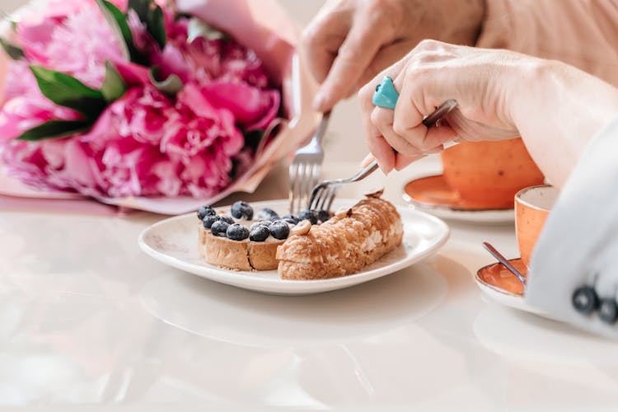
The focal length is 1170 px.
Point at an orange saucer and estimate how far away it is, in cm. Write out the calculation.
Pixel: (440, 195)
Edges: (404, 186), (511, 209)
Size in the image = sqrt((511 - 404)**2 + (209 - 186)**2) = 109 px
Real size ~ 9.4 cm
Distance = focal length * real size / size in the image = 1170 * 9.4 / 109 = 100.9 cm
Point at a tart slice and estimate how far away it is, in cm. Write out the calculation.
Pixel: (247, 235)
Edges: (199, 241), (328, 217)
Size in the image = sqrt((328 - 199)**2 + (241 - 217)**2) = 131 px
Real size ~ 9.0 cm
Distance = focal length * real size / size in the image = 1170 * 9.0 / 131 = 80.4 cm
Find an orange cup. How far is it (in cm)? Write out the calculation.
Pixel: (489, 171)
Edges: (444, 170), (542, 174)
Size in the image = sqrt((542 - 444)**2 + (174 - 170)**2) = 98 px
Real size ~ 7.9 cm
Distance = focal length * real size / size in the image = 1170 * 7.9 / 98 = 94.3 cm
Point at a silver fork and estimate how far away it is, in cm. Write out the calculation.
Pixel: (333, 186)
Edges: (306, 208), (456, 102)
Size in the image = sqrt((456 - 306)**2 + (208 - 102)**2) = 184 px
Real size ~ 14.1 cm
Distance = focal length * real size / size in the image = 1170 * 14.1 / 184 = 89.7 cm
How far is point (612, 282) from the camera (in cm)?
58.1
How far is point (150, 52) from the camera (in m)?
1.031
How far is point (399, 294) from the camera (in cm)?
79.5
